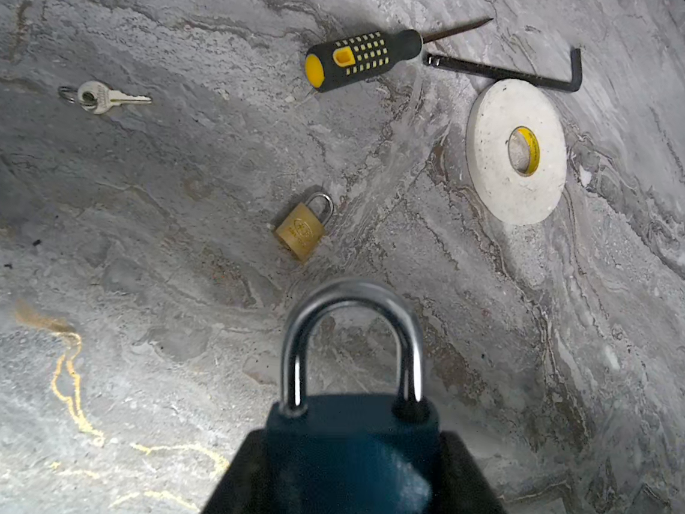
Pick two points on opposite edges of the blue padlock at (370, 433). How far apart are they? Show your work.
Actual span ≈ 3.6 cm
Edge pixels: (265, 433), (438, 433)
Span in the image = 438 − 265 = 173 px
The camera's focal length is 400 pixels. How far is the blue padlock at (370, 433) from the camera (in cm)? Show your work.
Distance = focal length × actual span / span in the image = 400 × 3.6 / 173 = 8.3 cm
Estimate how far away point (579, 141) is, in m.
0.41
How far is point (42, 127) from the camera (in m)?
0.19
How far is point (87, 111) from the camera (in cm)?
20.0
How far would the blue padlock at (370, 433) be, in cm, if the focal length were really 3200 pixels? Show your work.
Distance = focal length × actual span / span in the image = 3200 × 3.6 / 173 = 66.6 cm
